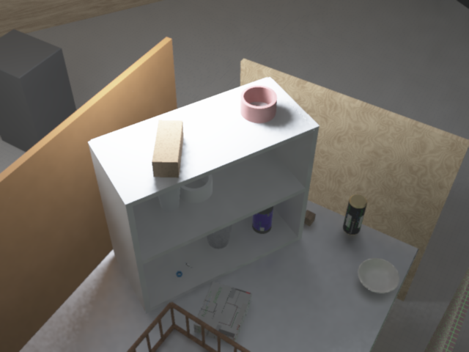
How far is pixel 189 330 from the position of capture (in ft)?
4.976

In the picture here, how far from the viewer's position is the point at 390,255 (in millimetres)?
1733

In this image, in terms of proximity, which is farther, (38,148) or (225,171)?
(225,171)

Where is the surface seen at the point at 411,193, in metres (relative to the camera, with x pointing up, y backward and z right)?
(-0.059, -2.009, 0.607)

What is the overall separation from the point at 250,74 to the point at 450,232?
126.3cm

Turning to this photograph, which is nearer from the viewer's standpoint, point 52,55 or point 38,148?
point 38,148

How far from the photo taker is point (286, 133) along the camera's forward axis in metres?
1.420

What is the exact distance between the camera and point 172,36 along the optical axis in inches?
146.17

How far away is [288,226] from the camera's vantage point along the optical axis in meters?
1.785

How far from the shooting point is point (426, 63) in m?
3.546

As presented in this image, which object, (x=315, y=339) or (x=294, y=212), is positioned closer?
(x=315, y=339)

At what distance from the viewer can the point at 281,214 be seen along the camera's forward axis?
1.804m

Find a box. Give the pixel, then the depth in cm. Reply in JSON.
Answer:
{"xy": [168, 149], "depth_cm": 130.8}

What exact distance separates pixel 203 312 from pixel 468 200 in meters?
1.747

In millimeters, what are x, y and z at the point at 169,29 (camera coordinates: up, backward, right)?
(939, -3764, -417)

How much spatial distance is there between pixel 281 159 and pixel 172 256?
1.388ft

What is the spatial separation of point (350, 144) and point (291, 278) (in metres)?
0.576

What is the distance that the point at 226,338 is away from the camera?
1.409 meters
